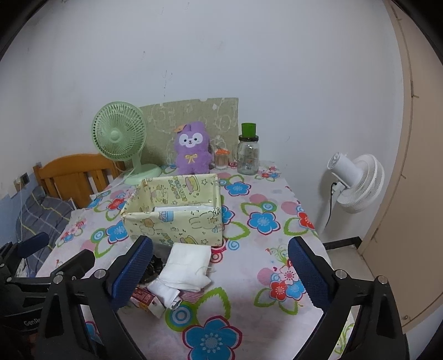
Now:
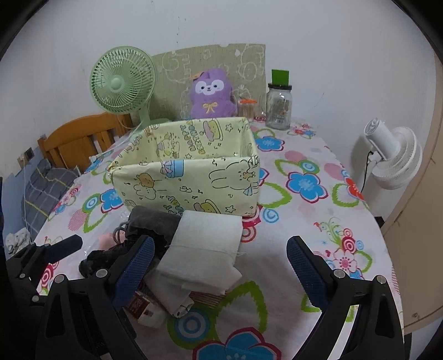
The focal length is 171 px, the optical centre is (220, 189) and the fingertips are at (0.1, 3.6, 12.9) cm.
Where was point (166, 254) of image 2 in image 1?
[163, 269]
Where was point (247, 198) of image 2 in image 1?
[214, 234]
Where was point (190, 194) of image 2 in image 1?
[177, 232]
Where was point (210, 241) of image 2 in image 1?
[190, 260]
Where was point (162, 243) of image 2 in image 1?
[160, 263]
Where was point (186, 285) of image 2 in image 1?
[176, 287]
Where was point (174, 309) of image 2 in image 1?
[169, 303]
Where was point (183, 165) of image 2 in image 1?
[173, 214]
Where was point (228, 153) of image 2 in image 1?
[204, 200]
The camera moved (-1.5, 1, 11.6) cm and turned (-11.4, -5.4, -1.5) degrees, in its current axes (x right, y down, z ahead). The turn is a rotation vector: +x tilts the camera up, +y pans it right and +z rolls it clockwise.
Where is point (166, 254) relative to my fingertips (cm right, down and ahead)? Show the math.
In image 1: (163, 269)
Lens distortion: too large to triangulate
Depth ≈ 15.7 cm
Right of the camera ≈ -5.4 cm
Down from the camera ≈ 6.5 cm
Offset = (right, down, depth) - fingertips = (-5.4, 6.5, 15.7) - (0.1, 3.6, 12.9) = (-5.5, 2.9, 2.8) cm
Between the fingers? no
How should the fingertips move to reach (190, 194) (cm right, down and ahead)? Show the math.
In image 1: (177, 232)
Lens distortion: small
With the camera's turn undone = (177, 232) rotated by (11.4, 5.4, 1.5) degrees = (194, 196)
Parallax in x = 194 - 190 = 4 px, too small to triangulate
Depth ≈ 20.8 cm
Right of the camera = (x - centre x) · depth / focal length = (190 - 220) · 20.8 / 171 = -3.6 cm
Down from the camera = (y - centre y) · depth / focal length = (194 - 189) · 20.8 / 171 = 0.6 cm
Offset = (right, down, depth) - fingertips = (-3.6, 0.6, 20.8) - (0.1, 3.6, 12.9) = (-3.7, -3.0, 7.9) cm
Between the fingers? no
